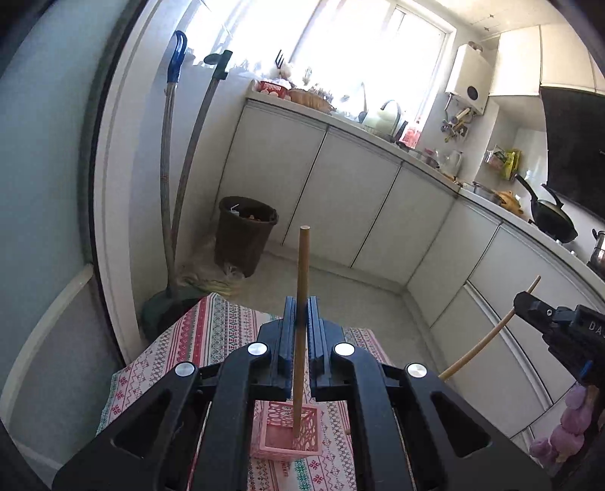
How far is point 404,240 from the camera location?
1.200 m

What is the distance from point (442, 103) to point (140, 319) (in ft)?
7.017

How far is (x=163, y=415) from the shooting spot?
47 millimetres

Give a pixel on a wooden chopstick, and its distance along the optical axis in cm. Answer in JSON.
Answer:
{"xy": [301, 302], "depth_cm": 12.1}

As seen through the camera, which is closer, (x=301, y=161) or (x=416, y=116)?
(x=301, y=161)

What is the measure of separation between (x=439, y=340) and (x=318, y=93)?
165.9cm

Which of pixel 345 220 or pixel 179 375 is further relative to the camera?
pixel 345 220

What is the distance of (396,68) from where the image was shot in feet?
4.146

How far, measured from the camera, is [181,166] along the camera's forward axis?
58.5 cm

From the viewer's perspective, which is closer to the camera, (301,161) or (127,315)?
(127,315)

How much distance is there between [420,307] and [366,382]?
50.70 inches

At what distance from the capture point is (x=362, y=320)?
3.439ft

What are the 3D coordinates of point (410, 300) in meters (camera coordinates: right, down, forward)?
(0.640, 0.318, 1.252)

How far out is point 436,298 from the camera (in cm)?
104.3

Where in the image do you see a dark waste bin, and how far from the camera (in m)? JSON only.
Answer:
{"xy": [246, 234], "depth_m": 0.880}

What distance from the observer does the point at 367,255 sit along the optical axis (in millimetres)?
1247

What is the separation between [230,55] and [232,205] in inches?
27.46

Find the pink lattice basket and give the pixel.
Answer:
[287,434]

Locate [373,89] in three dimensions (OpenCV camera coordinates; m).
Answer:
(0.517, -1.143, 1.358)

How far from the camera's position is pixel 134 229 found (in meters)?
0.428
